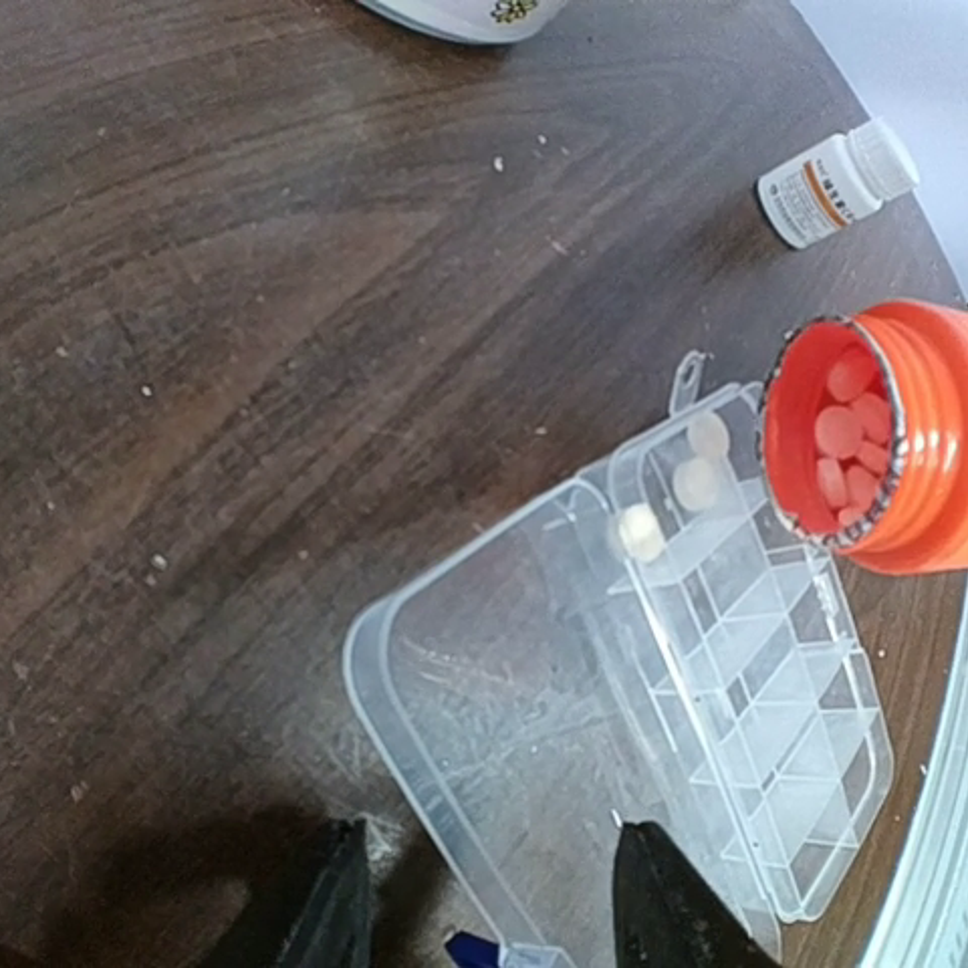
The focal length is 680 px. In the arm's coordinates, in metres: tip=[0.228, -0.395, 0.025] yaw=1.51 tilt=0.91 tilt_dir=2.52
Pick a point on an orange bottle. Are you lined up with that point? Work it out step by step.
Orange bottle: at (940, 438)
Spot straight below the gripper: (446, 841)
Gap right in the picture ~ 0.048 m
Gap up in the picture ~ 0.061 m
Picture right, in the arm's axes = (cos(yaw), sin(yaw)) = (cos(1.51), sin(1.51)) = (0.061, 0.998)
Picture up, in the arm's axes = (-sin(yaw), cos(yaw)) = (-0.998, 0.061)
Move = gap right * picture right + gap up * picture up = 0.048 * (0.061, 0.998) + 0.061 * (-0.998, 0.061) = (-0.058, 0.052) m
Goal = tip + move = (0.228, -0.395) + (-0.058, 0.052) = (0.170, -0.343) m
Length of the move = sqrt((-0.058)**2 + 0.052**2) = 0.078 m
Lined up (within 0.02 m)? 0.078 >= 0.02, so no
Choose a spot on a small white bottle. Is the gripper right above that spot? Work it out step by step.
Small white bottle: at (845, 176)
Spot straight below the gripper: (446, 841)
Gap right in the picture ~ 0.133 m
Gap up in the picture ~ 0.195 m
Picture right, in the arm's axes = (cos(yaw), sin(yaw)) = (cos(1.51), sin(1.51)) = (0.061, 0.998)
Picture up, in the arm's axes = (-sin(yaw), cos(yaw)) = (-0.998, 0.061)
Move = gap right * picture right + gap up * picture up = 0.133 * (0.061, 0.998) + 0.195 * (-0.998, 0.061) = (-0.186, 0.145) m
Goal = tip + move = (0.228, -0.395) + (-0.186, 0.145) = (0.042, -0.250) m
Length of the move = sqrt((-0.186)**2 + 0.145**2) = 0.236 m
Lined up (within 0.02 m)? 0.236 >= 0.02, so no
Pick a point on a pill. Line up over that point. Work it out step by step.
Pill: at (837, 432)
Spot straight below the gripper: (446, 841)
Gap right in the picture ~ 0.042 m
Gap up in the picture ~ 0.065 m
Picture right, in the arm's axes = (cos(yaw), sin(yaw)) = (cos(1.51), sin(1.51)) = (0.061, 0.998)
Picture up, in the arm's axes = (-sin(yaw), cos(yaw)) = (-0.998, 0.061)
Move = gap right * picture right + gap up * picture up = 0.042 * (0.061, 0.998) + 0.065 * (-0.998, 0.061) = (-0.062, 0.046) m
Goal = tip + move = (0.228, -0.395) + (-0.062, 0.046) = (0.166, -0.349) m
Length of the move = sqrt((-0.062)**2 + 0.046**2) = 0.077 m
Lined up to begin with (within 0.02 m)? 0.077 >= 0.02, so no
